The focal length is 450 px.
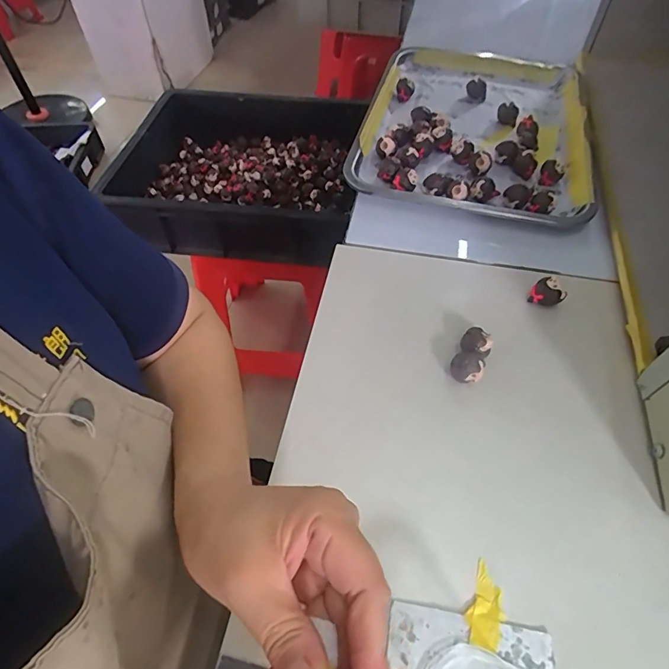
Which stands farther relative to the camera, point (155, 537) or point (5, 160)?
point (155, 537)

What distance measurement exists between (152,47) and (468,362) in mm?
2311

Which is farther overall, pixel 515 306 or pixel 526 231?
pixel 526 231

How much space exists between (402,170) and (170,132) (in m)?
0.80

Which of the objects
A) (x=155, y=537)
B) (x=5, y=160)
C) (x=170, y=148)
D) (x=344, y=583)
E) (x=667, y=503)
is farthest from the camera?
(x=170, y=148)

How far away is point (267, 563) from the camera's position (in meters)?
0.19

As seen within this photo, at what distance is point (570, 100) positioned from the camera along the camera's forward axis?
0.60 meters

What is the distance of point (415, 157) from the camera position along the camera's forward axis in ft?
1.64

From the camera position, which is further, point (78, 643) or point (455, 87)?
point (455, 87)

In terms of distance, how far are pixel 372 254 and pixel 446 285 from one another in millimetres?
77

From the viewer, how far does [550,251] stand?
0.45 metres

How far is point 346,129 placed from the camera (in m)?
1.11

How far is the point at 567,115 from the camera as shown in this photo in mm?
606

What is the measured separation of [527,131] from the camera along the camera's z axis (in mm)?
522

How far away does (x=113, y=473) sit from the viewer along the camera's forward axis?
0.22 metres

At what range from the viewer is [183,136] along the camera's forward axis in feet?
3.50

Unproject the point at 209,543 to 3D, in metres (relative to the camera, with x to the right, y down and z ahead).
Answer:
(-0.054, 0.090, 0.193)

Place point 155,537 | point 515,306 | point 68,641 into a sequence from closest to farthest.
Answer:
point 68,641, point 155,537, point 515,306

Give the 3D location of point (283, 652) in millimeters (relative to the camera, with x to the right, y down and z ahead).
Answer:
(-20, 122, 172)

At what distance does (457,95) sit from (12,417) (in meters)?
0.64

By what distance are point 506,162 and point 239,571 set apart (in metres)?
0.50

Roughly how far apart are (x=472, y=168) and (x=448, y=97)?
18.2cm

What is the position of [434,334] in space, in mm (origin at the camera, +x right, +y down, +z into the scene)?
(86, 0, 382)
